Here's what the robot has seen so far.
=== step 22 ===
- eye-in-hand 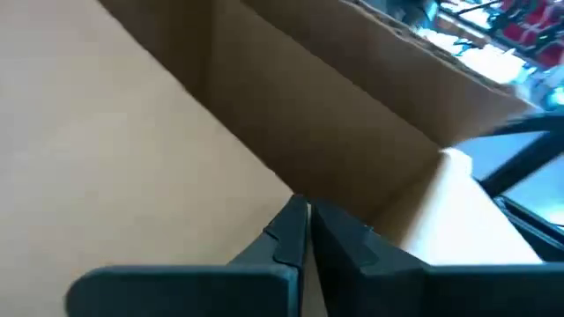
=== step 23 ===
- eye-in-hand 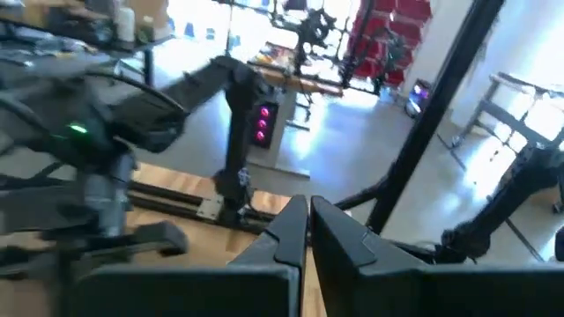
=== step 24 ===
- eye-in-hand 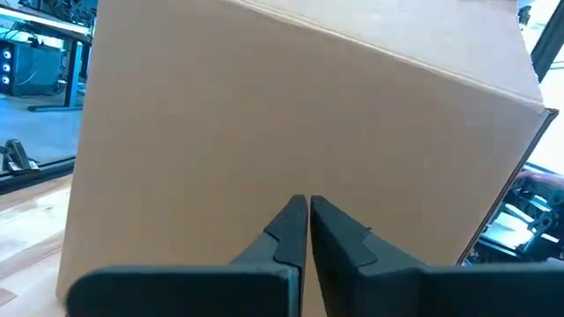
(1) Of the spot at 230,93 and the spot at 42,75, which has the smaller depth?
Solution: the spot at 230,93
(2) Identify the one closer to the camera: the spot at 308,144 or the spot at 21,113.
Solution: the spot at 308,144
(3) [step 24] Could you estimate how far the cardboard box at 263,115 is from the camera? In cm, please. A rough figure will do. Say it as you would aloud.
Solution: fourteen centimetres
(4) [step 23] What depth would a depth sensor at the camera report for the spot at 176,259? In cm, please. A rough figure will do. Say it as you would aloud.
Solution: sixty-four centimetres
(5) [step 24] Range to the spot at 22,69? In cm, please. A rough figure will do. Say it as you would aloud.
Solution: two hundred sixty-four centimetres
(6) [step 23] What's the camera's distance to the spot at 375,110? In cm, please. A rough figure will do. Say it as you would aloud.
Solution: four hundred ten centimetres
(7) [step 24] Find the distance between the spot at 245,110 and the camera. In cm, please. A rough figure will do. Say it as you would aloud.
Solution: fifteen centimetres
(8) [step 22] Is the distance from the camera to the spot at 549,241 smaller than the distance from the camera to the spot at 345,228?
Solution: no
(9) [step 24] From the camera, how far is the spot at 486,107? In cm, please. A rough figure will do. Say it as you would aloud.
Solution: thirteen centimetres
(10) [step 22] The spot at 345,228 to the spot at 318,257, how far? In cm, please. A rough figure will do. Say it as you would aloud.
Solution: two centimetres
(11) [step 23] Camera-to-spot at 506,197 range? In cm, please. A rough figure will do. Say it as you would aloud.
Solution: sixty-four centimetres
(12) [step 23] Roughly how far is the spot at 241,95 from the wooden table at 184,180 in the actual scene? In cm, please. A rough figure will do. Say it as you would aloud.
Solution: forty-five centimetres
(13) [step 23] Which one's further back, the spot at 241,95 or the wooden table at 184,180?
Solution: the wooden table at 184,180
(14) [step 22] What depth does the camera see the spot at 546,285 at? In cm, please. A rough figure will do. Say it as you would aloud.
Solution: three centimetres
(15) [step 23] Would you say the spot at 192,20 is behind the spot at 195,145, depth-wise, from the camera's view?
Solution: yes
